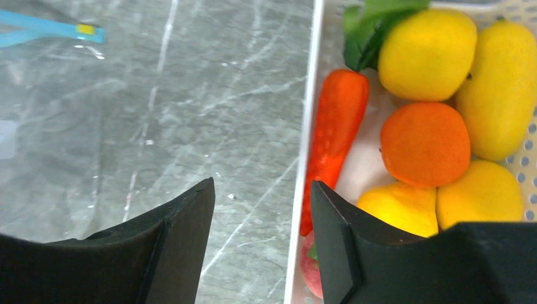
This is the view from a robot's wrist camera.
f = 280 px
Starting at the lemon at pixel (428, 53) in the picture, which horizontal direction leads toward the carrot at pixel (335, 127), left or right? left
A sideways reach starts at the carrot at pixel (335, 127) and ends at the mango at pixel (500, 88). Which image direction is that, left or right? right
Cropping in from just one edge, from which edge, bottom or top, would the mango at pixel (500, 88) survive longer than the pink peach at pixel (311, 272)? bottom
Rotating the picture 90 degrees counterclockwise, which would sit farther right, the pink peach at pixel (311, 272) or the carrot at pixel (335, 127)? the pink peach
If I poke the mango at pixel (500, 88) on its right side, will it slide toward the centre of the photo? yes
